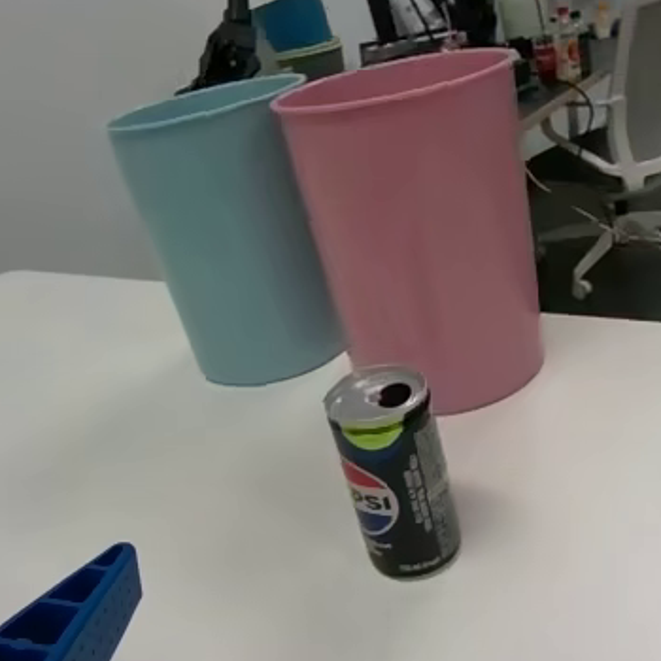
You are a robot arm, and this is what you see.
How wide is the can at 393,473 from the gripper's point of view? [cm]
4.9
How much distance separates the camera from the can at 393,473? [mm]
357
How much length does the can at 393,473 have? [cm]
11.3
